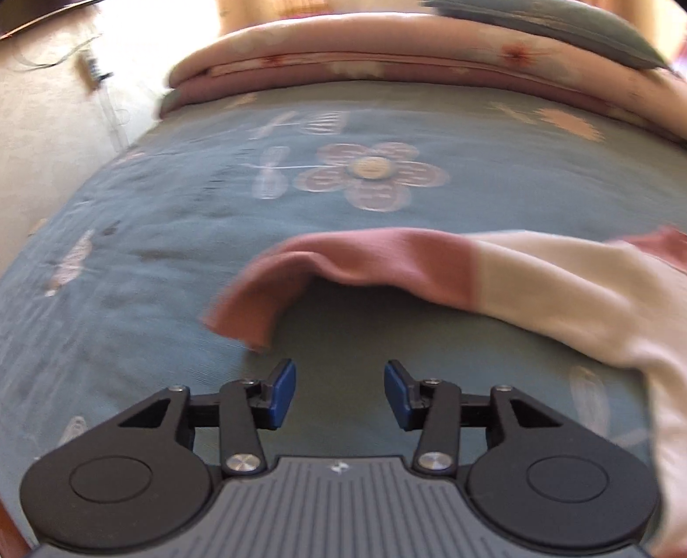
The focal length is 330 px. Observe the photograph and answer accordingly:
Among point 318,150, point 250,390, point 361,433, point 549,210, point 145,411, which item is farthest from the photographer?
point 318,150

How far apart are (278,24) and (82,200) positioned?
676 millimetres

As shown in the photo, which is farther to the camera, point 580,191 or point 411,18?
point 411,18

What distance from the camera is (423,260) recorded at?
0.235m

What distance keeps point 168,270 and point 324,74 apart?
2.207 ft

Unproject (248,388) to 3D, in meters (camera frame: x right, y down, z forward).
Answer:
(-0.032, 0.037, 0.103)

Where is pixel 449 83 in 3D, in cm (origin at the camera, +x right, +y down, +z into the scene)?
(25.7, -47.4, 65.4)

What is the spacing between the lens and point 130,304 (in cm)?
29.6

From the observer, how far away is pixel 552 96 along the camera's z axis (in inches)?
22.65

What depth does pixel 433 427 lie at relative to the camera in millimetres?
76

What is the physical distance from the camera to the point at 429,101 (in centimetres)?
56.5

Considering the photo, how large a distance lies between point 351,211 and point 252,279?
0.167m

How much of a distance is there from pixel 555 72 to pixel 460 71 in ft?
0.777

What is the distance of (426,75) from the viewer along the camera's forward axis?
2.172 feet

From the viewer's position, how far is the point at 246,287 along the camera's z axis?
21.1cm

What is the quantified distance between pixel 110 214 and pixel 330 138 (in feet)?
1.276

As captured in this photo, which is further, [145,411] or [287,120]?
[287,120]

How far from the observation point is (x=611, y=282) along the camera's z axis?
0.214m

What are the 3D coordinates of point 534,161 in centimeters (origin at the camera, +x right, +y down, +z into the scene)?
(27.4, -17.1, 38.8)

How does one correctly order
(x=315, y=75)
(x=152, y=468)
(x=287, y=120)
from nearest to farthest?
(x=152, y=468), (x=287, y=120), (x=315, y=75)

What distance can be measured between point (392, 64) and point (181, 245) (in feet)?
2.188

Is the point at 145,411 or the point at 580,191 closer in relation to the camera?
the point at 145,411

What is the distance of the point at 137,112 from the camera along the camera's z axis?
3.941 feet
